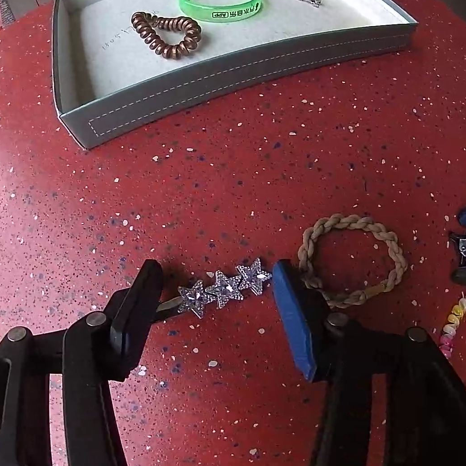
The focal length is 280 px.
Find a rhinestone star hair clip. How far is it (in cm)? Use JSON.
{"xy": [227, 288], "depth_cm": 11.8}
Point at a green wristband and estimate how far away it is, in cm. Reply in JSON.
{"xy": [225, 14], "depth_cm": 18.8}
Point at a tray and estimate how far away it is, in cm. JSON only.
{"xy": [112, 85], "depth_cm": 17.2}
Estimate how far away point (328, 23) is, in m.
0.20
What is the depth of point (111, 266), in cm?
12.9
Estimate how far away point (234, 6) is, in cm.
18.4
